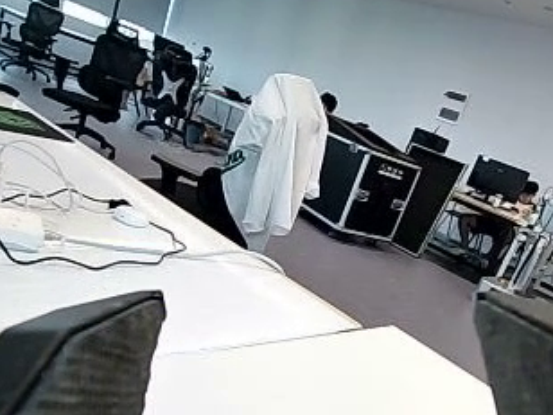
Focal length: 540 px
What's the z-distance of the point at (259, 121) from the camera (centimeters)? 207.3 cm
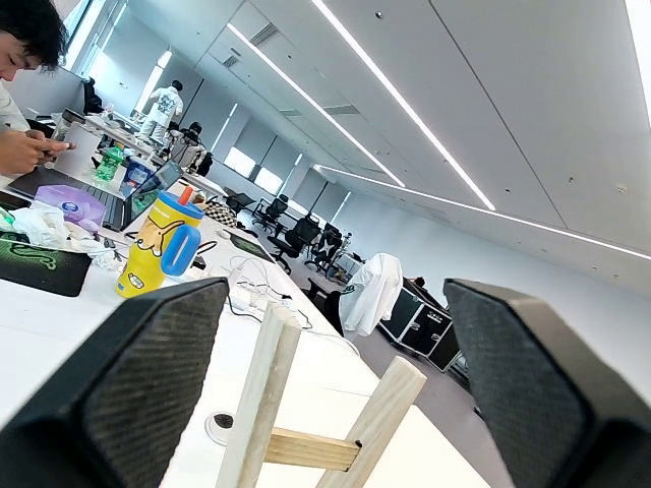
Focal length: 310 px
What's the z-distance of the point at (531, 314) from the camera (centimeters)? 6.3 cm
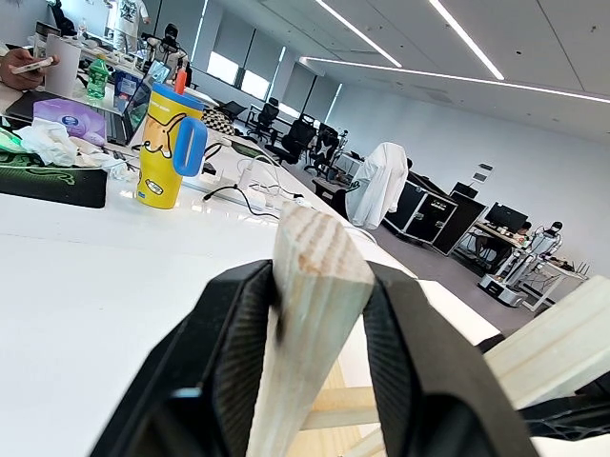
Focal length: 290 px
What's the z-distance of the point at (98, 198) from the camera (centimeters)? 49.6 cm
